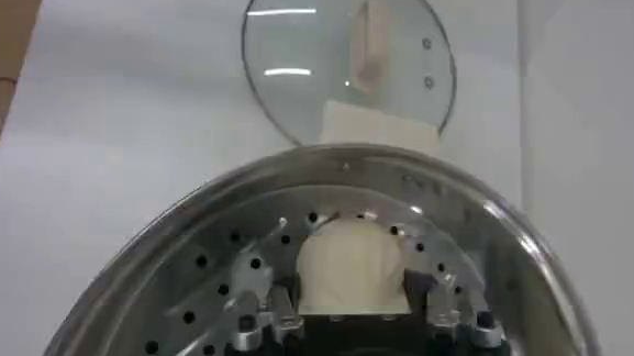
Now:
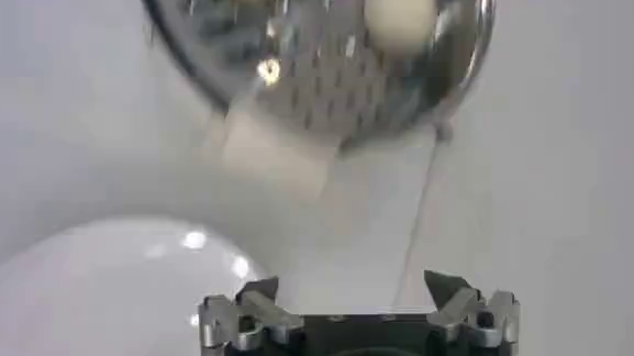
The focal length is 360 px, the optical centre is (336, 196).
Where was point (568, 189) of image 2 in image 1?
out of view
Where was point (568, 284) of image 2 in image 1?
out of view
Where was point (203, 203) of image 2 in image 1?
out of view
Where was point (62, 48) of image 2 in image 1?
out of view
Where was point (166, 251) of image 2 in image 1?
out of view
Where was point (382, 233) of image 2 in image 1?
out of view
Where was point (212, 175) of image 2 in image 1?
out of view
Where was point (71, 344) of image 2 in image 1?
out of view
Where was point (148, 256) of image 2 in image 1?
out of view
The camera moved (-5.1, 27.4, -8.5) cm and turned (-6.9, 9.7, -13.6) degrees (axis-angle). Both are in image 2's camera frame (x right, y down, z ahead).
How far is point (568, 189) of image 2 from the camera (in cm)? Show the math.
Match in image 1: out of view, so can't triangulate
Depth: about 62.8 cm
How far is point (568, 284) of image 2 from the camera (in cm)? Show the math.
Match in image 1: out of view, so can't triangulate
Depth: about 65.2 cm
